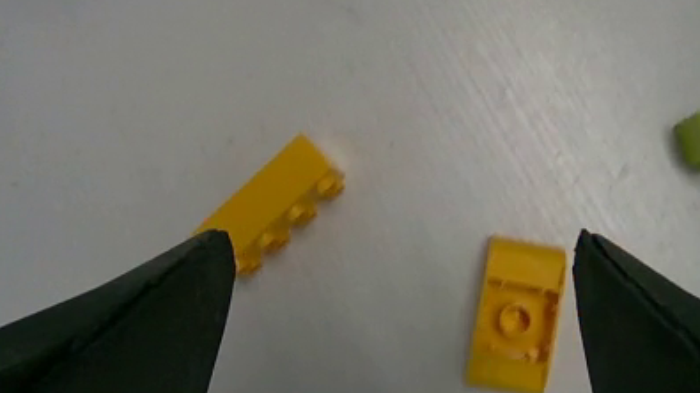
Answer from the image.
After a quarter turn counterclockwise, is the long orange brick near <272, 206> above or below the curved orange brick near <513, 314>?
=> Below.
For the curved orange brick near <513, 314> to come early in a sideways sweep across the picture, which side should the sweep start on, right or left?
=> Right.
